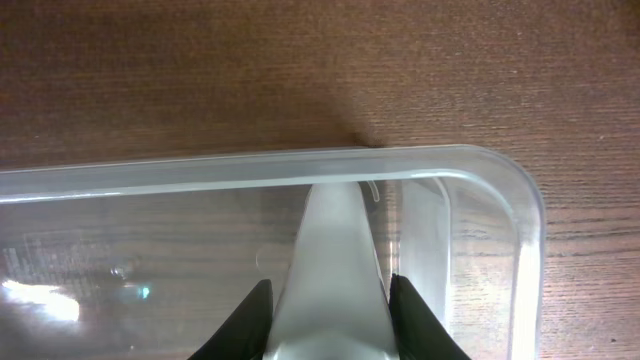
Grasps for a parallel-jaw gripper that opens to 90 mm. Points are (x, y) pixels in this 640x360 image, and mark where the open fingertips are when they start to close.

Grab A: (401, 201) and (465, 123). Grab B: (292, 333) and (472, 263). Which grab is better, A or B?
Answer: A

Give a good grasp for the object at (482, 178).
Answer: [[397, 200], [467, 122]]

